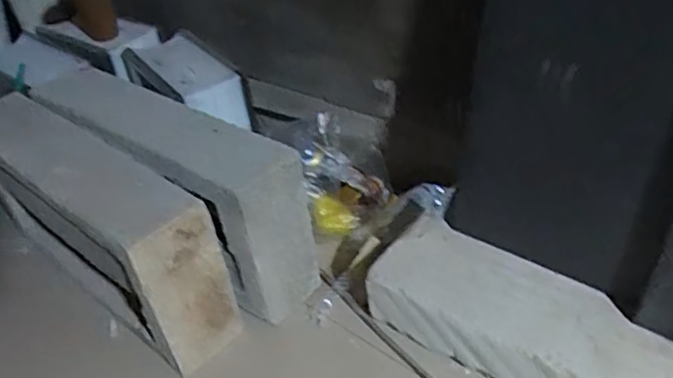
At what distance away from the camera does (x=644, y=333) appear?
523 millimetres

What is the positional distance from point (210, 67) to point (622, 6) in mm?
469

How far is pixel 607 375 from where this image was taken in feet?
1.614

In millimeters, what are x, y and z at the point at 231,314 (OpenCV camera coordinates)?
(-110, 130, 625)

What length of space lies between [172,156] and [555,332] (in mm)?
400

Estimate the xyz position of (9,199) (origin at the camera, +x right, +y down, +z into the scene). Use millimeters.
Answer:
(-403, 13, 749)

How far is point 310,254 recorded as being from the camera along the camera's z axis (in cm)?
65.5

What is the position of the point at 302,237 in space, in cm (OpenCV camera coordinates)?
(-3.6, 5.0, 62.9)

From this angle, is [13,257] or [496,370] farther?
[13,257]

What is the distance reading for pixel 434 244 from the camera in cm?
62.0

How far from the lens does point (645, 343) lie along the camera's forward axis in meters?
0.515

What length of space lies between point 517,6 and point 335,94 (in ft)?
1.066

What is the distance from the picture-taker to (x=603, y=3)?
1.604ft

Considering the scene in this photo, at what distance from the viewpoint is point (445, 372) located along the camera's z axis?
0.602 meters

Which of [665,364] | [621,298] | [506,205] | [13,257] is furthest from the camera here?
[13,257]

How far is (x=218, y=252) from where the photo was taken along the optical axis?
1.929 ft

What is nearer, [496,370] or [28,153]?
[496,370]

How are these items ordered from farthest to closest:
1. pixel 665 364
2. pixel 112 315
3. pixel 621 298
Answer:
pixel 112 315
pixel 621 298
pixel 665 364

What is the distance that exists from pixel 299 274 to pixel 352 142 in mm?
163

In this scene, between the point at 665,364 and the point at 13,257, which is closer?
the point at 665,364

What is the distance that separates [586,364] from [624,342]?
0.044m

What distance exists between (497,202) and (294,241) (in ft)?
0.681

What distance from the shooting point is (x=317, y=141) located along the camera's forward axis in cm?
68.5
